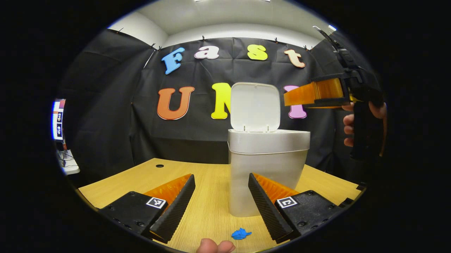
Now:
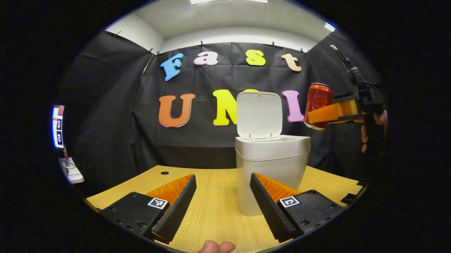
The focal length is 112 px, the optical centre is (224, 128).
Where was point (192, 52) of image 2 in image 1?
[193, 46]
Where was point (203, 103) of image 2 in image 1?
[202, 96]
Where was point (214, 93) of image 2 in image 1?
[213, 86]
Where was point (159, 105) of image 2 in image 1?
[158, 98]
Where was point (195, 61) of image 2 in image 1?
[196, 55]
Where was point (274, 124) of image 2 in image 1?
[271, 117]
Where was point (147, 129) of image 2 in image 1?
[145, 121]
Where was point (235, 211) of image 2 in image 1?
[223, 208]
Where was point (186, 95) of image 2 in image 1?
[185, 88]
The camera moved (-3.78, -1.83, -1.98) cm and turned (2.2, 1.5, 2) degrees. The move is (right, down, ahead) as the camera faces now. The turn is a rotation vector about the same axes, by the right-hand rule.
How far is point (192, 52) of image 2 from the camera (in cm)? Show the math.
In image 1: (193, 46)
Lens distortion: too large to triangulate
Depth by eye ≈ 83.6 cm
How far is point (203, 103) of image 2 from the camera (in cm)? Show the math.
In image 1: (202, 96)
Lens distortion: too large to triangulate
Depth by eye ≈ 81.8 cm
